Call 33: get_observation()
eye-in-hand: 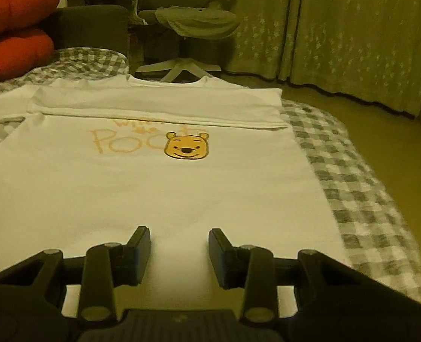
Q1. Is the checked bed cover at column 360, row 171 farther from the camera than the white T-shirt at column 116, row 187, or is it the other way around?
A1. the checked bed cover

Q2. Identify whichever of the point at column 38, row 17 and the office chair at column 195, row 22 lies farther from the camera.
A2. the office chair at column 195, row 22

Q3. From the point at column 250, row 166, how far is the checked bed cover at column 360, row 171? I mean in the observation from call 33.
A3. 5.8 inches

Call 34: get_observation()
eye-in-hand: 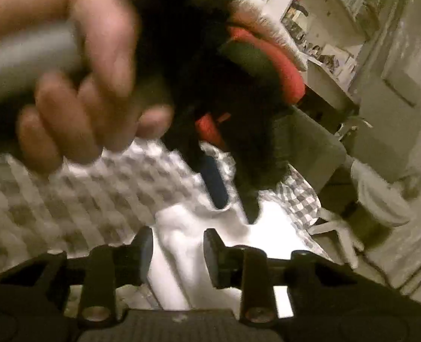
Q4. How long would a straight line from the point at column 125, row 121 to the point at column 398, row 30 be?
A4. 85.2 inches

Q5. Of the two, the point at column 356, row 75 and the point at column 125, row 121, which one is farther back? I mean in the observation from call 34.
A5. the point at column 356, row 75

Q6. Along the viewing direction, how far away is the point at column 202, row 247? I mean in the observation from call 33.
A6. 7.6 inches

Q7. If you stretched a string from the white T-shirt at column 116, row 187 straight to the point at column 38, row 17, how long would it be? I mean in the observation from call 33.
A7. 22.6 inches

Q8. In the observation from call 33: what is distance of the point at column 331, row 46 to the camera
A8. 64.3 inches

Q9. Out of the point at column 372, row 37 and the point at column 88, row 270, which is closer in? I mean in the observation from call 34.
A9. the point at column 88, row 270

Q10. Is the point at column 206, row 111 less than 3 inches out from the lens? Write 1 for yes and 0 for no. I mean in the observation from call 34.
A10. 0

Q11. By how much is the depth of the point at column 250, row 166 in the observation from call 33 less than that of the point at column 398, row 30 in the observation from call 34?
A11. 46.3 inches

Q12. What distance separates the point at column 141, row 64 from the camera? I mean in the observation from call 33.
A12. 75.1 inches

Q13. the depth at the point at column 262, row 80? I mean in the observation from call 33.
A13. 73.6 inches

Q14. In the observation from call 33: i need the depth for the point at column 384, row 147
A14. 53.0 inches

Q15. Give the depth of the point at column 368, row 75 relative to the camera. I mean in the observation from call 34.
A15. 56.7 inches

